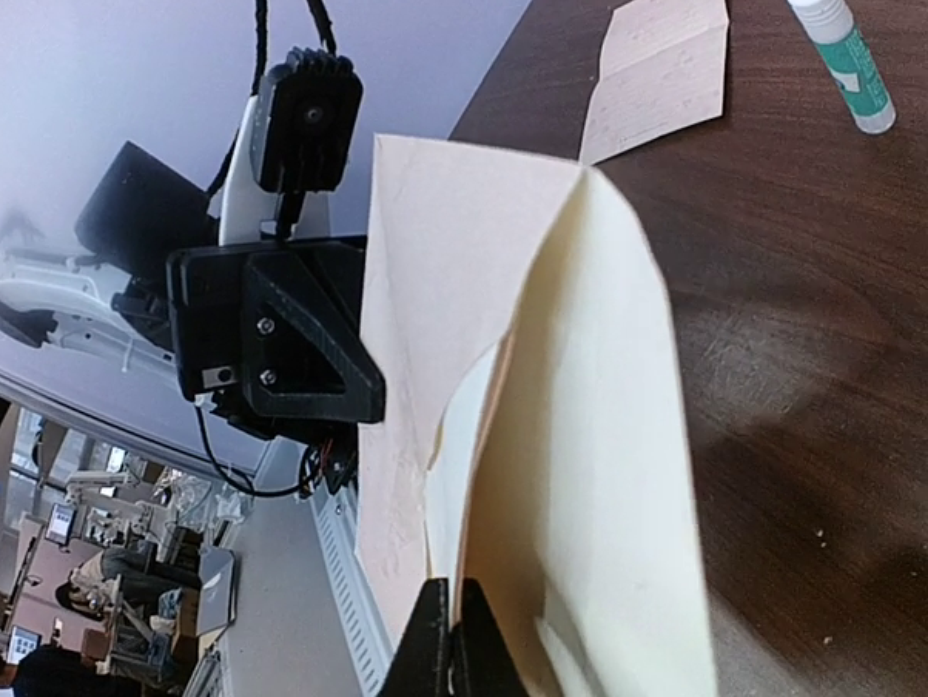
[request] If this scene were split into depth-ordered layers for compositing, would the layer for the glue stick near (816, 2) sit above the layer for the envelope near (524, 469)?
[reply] no
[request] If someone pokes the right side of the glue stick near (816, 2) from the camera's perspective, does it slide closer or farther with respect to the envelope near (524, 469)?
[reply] closer
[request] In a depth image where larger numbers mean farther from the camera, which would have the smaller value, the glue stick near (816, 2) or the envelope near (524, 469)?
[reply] the envelope
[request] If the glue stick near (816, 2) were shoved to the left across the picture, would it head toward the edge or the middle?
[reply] the middle
